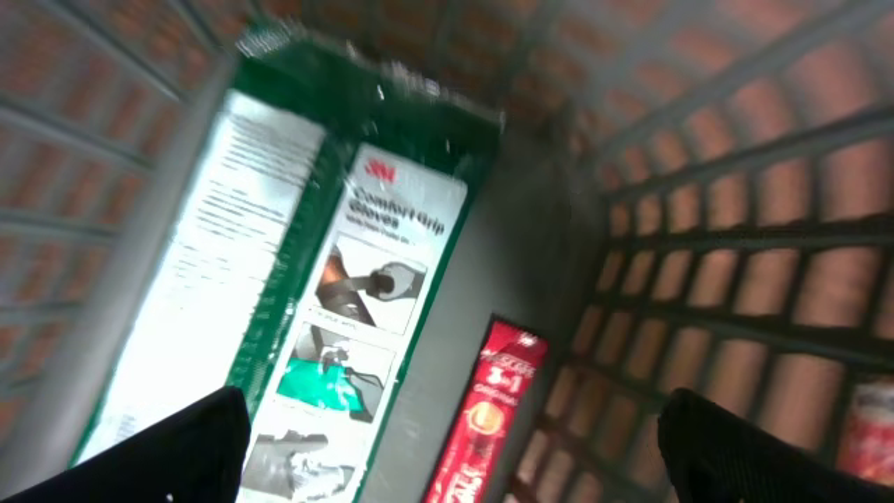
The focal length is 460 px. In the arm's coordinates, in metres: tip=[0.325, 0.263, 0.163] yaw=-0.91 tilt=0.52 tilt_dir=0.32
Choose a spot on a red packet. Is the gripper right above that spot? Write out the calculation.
Red packet: pixel (481, 412)
Going straight down, the gripper lands at: (395, 323)
Offset right in the picture ≈ 0.048 m
Offset up in the picture ≈ -0.050 m
Picture right, in the arm's axes = (cos(yaw), sin(yaw)) = (cos(-0.91), sin(-0.91)) = (0.614, -0.790)
Picture up, in the arm's axes = (-sin(yaw), cos(yaw)) = (0.790, 0.614)
Move = offset right × picture right + offset up × picture up = 0.048 × (0.614, -0.790) + (-0.050) × (0.790, 0.614) = (-0.010, -0.069) m
Target = tip + move = (0.325, 0.263) + (-0.010, -0.069) = (0.315, 0.194) m
Distance to move = √((-0.010)² + (-0.069)²) = 0.070 m
Lined up (within 0.02 m)? 0.070 ≥ 0.02, so no
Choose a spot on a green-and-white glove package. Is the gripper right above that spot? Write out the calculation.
Green-and-white glove package: pixel (335, 266)
Going straight down, the gripper lands at: (395, 323)
Offset right in the picture ≈ -0.031 m
Offset up in the picture ≈ 0.030 m
Picture right, in the arm's axes = (cos(yaw), sin(yaw)) = (cos(-0.91), sin(-0.91)) = (0.614, -0.790)
Picture up, in the arm's axes = (-sin(yaw), cos(yaw)) = (0.790, 0.614)
Move = offset right × picture right + offset up × picture up = -0.031 × (0.614, -0.790) + 0.030 × (0.790, 0.614) = (0.005, 0.043) m
Target = tip + move = (0.325, 0.263) + (0.005, 0.043) = (0.330, 0.306) m
Distance to move = √(0.005² + 0.043²) = 0.043 m
Lined up (within 0.02 m)? 0.043 ≥ 0.02, so no
